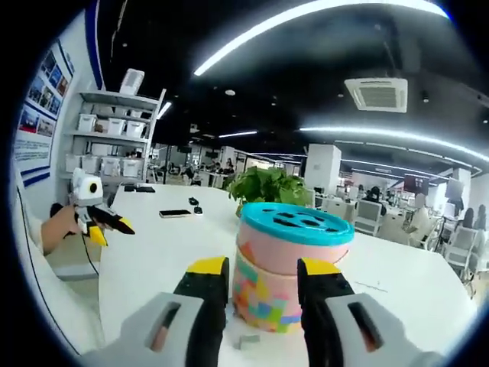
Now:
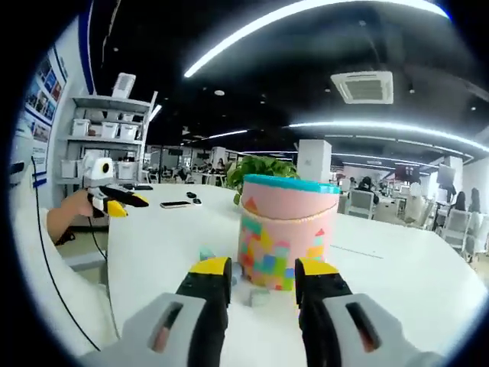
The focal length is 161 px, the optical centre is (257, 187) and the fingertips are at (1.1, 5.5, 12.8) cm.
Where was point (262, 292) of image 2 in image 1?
[252, 339]
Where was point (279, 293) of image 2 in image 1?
[273, 336]
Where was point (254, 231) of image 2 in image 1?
[249, 277]
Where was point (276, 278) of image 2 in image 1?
[270, 323]
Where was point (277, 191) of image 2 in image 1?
[279, 241]
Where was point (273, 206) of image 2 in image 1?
[273, 257]
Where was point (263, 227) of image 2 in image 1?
[259, 277]
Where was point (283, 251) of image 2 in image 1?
[279, 302]
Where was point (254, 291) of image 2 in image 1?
[243, 338]
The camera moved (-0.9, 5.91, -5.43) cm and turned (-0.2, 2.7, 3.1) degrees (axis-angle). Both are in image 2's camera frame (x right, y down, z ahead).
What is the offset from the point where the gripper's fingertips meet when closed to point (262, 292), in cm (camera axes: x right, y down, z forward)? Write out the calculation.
Same point in image 1: (252, 339)
Lens distortion: too large to triangulate
Depth ≈ 20.5 cm
Right of the camera ≈ 0.7 cm
Down from the camera ≈ 15.8 cm
From the fingertips = (right, down, depth) − fingertips = (0.7, 15.8, 20.5) − (1.1, 5.5, 12.8) = (-0.4, 10.3, 7.7) cm
Between the fingers? no
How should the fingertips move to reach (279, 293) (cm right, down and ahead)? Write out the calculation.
Same point in image 1: (273, 336)
Lens distortion: too large to triangulate
Depth ≈ 23.9 cm
Right of the camera ≈ 3.8 cm
Down from the camera ≈ 19.0 cm
From the fingertips = (right, down, depth) − fingertips = (3.8, 19.0, 23.9) − (1.1, 5.5, 12.8) = (2.7, 13.5, 11.1) cm
Between the fingers? no
